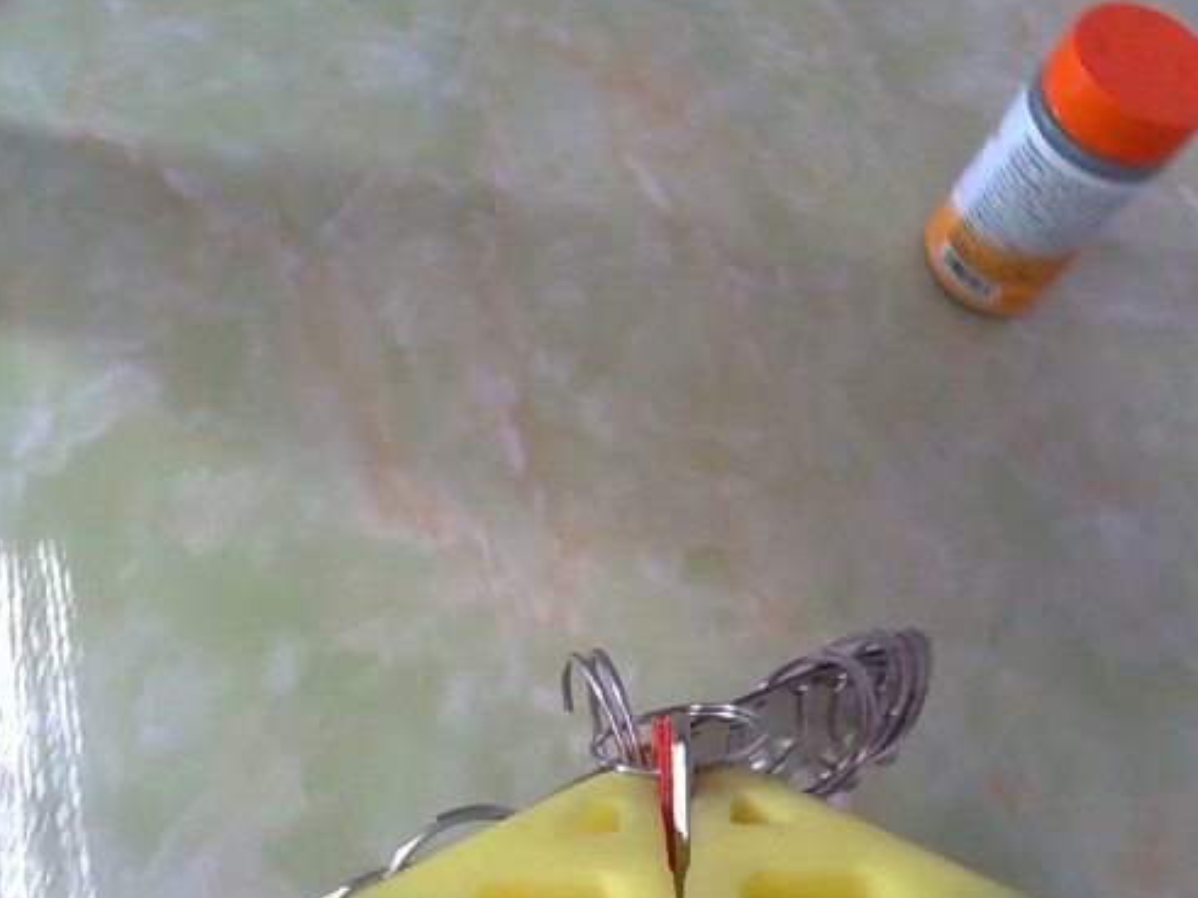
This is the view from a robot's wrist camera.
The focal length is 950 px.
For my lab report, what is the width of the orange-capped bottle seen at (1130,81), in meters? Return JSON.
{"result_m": 0.049}
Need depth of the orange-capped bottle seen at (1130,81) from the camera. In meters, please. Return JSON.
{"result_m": 0.282}
